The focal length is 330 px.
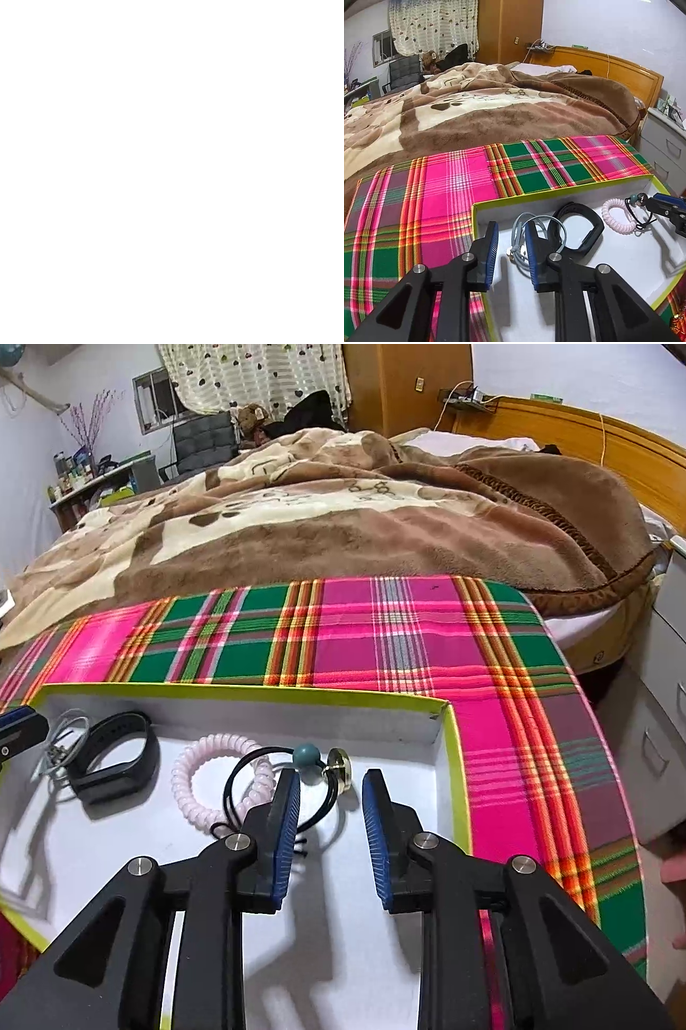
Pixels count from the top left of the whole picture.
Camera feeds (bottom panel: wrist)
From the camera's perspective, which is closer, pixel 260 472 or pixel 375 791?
pixel 375 791

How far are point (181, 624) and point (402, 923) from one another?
264 mm

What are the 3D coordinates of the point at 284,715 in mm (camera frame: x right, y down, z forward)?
(-28, 13, 153)

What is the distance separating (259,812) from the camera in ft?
0.294

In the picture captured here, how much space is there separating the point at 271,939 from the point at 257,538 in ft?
1.785

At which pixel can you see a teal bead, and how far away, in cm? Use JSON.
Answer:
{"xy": [306, 756], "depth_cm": 14.5}

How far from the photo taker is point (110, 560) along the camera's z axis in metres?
0.532

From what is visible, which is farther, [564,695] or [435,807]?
[564,695]

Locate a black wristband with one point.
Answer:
[120, 762]

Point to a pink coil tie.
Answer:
(221, 777)

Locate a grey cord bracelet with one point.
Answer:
(62, 745)

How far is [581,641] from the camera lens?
42.9 cm

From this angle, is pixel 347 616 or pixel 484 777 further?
pixel 347 616

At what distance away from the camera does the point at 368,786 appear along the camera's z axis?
0.109 meters

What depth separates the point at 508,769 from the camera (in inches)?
5.79

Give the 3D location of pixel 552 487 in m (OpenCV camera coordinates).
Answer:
(0.445, -0.420, 0.477)

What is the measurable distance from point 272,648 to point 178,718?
82 mm

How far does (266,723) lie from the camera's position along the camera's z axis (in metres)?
0.156

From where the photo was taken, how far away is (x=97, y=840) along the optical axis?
0.124 m

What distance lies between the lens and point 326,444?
3.048 feet

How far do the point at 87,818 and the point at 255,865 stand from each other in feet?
0.465
